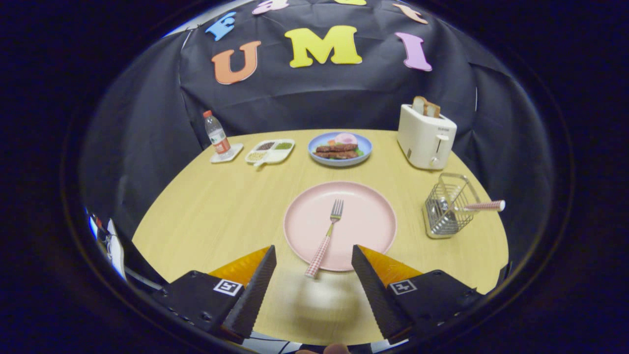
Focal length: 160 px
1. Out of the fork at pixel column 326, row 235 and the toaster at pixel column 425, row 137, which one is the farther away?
the toaster
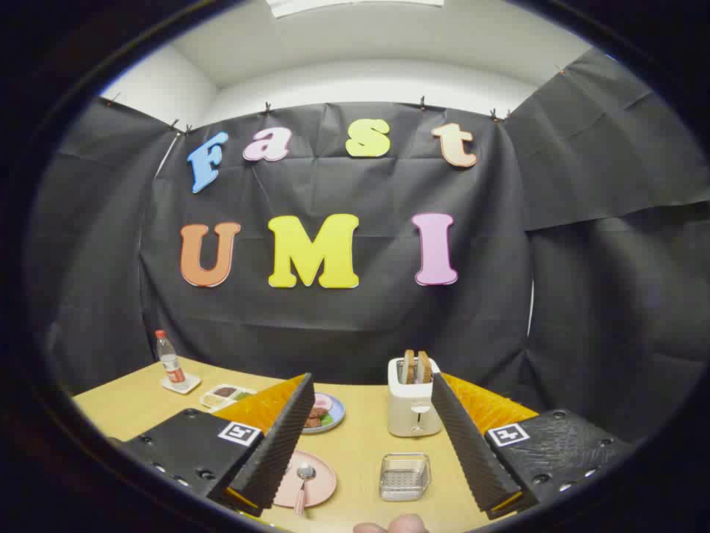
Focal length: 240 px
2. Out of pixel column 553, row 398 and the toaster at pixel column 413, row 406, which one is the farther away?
pixel column 553, row 398
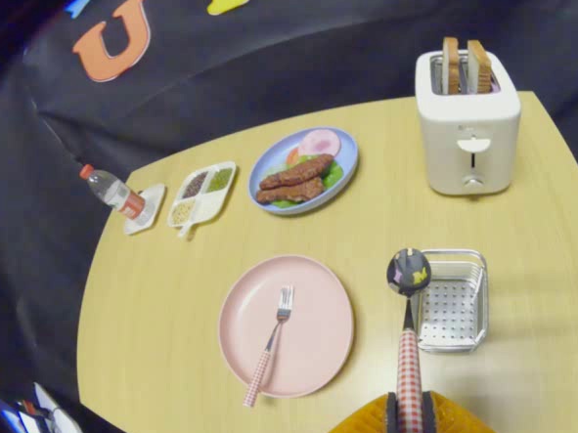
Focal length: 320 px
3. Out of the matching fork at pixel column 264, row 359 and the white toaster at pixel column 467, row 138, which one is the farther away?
the matching fork
